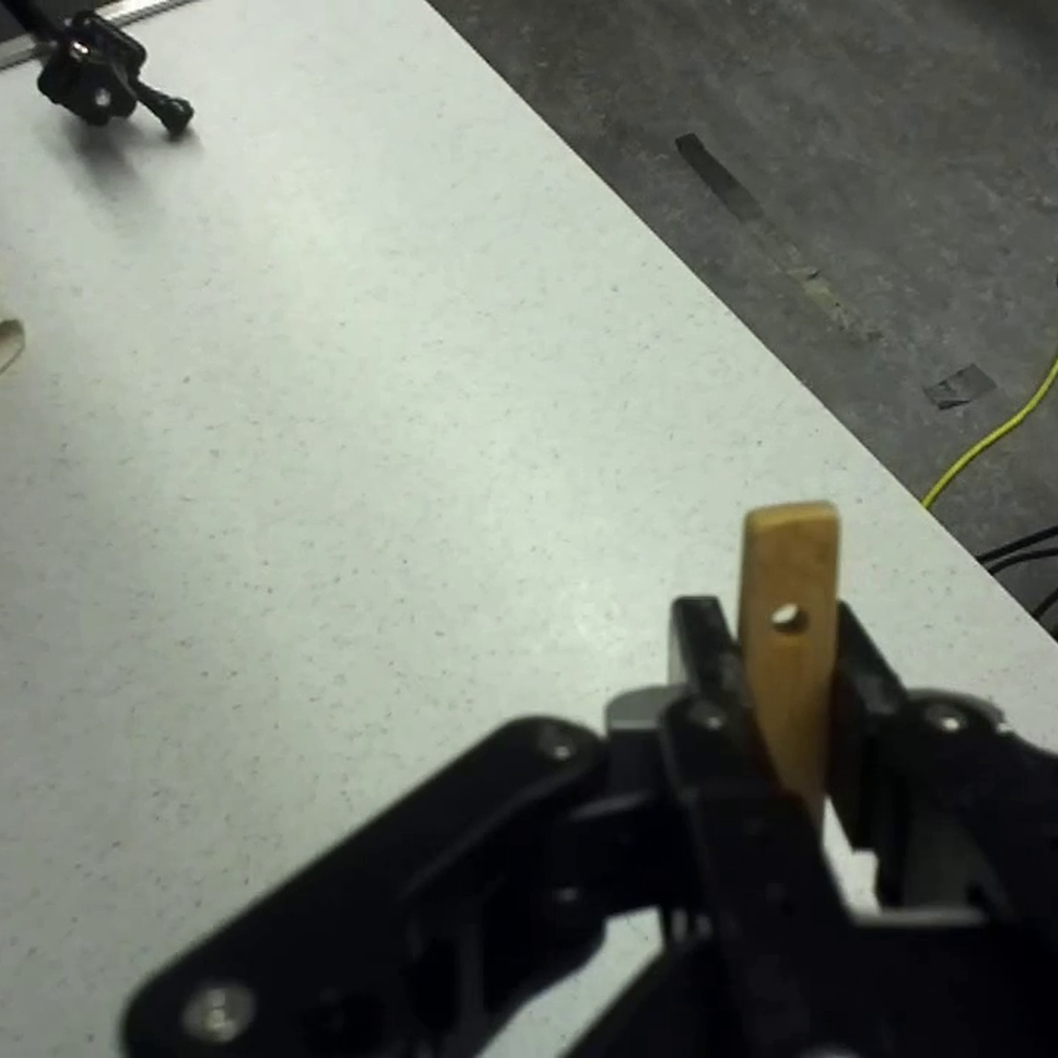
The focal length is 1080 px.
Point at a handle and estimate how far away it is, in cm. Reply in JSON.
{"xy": [791, 667], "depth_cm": 14.8}
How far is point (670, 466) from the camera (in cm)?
44.3
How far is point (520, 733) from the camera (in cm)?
12.2
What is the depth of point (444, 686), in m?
0.393
